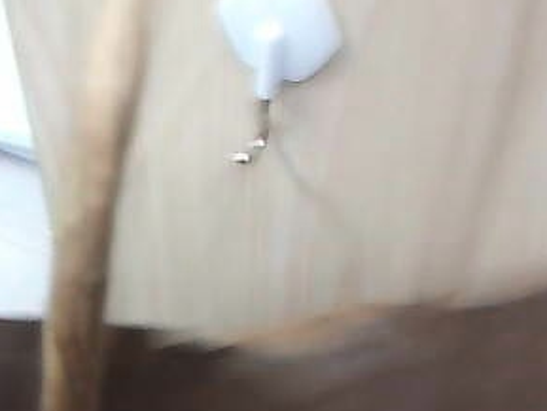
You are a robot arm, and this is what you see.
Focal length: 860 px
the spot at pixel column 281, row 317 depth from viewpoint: 28 centimeters
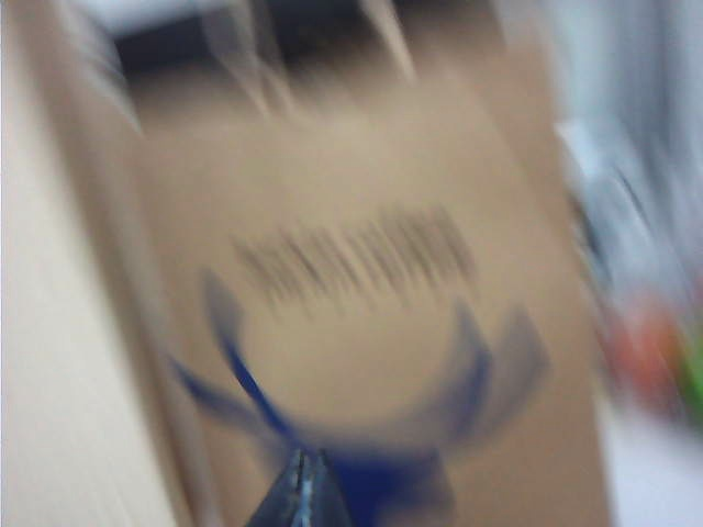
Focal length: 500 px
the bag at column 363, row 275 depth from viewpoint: 24 centimeters
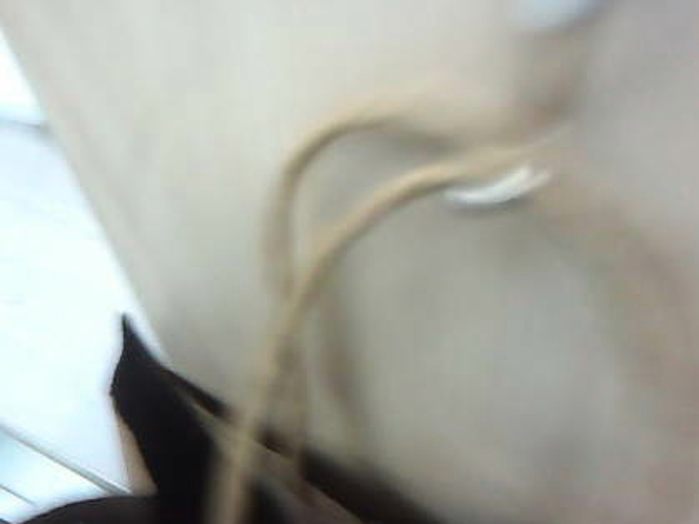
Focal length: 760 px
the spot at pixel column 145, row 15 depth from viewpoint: 10 centimeters
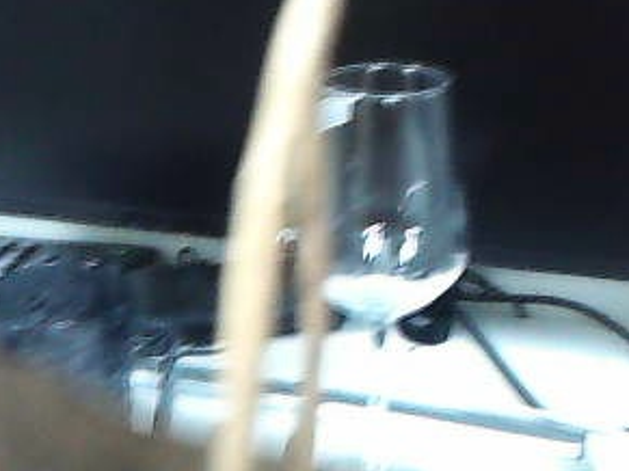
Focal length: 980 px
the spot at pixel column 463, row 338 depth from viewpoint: 65 centimeters
